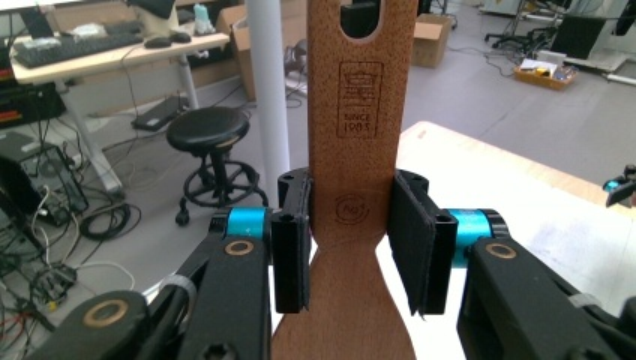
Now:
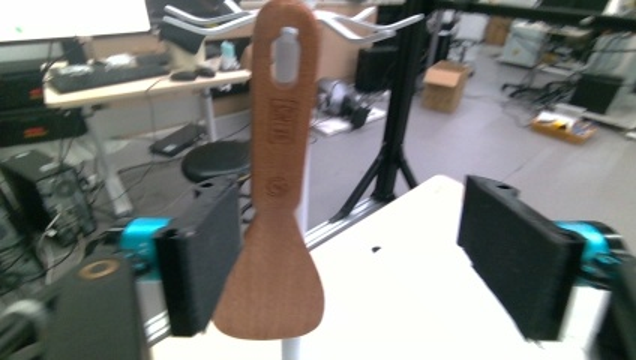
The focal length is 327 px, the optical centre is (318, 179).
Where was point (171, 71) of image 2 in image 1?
[145, 38]
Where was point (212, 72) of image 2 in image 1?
[188, 37]
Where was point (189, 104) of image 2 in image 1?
[167, 74]
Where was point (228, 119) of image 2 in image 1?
[210, 89]
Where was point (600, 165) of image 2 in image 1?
[581, 109]
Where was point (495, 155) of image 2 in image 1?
[480, 106]
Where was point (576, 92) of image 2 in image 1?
[558, 37]
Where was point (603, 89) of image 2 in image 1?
[585, 32]
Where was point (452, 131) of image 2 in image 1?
[436, 85]
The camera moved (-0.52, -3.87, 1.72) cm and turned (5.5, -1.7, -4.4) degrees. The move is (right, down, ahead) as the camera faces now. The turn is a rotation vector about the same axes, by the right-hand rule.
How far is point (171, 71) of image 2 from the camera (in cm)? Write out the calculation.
Same point in image 1: (145, 38)
Lens distortion: small
Without the rotation = (145, 38) rotated by (-5.5, 1.7, 4.4) degrees = (173, 64)
Shift in y = 64 - 71 = -7 px, too small to triangulate
Depth ~ 147.6 cm
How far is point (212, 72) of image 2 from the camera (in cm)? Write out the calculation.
Same point in image 1: (188, 37)
Lens distortion: small
Without the rotation = (188, 37) rotated by (-5.5, 1.7, 4.4) degrees = (213, 66)
Shift in y = 66 - 72 = -6 px, too small to triangulate
Depth ~ 145.3 cm
